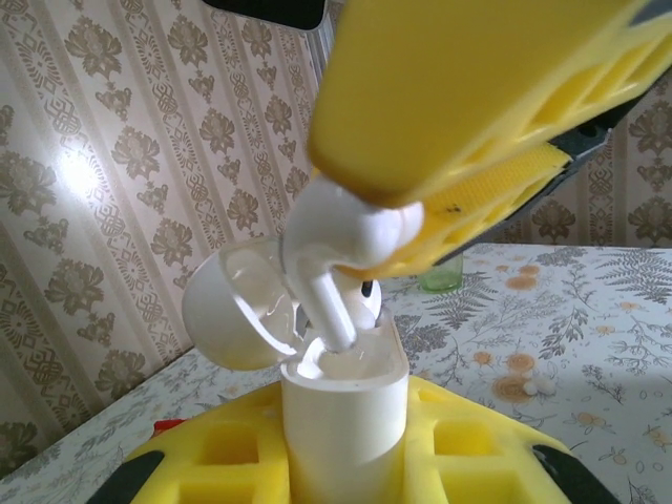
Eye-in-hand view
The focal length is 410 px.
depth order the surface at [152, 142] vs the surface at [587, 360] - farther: the surface at [152, 142]
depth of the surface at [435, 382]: 43.0 cm
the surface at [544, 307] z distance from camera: 50.9 cm
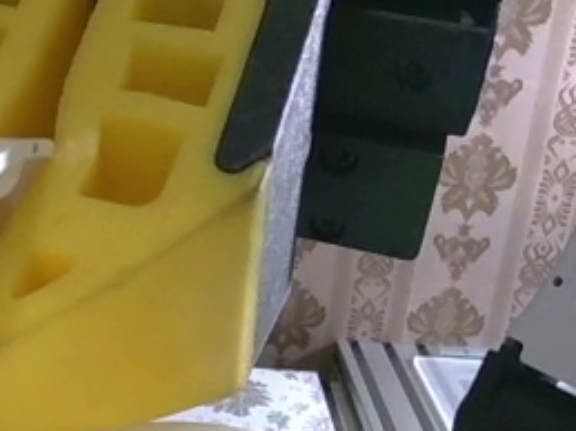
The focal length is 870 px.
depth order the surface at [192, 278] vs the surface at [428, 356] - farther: the surface at [428, 356]
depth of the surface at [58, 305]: 8.0 cm
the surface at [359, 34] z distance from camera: 13.9 cm
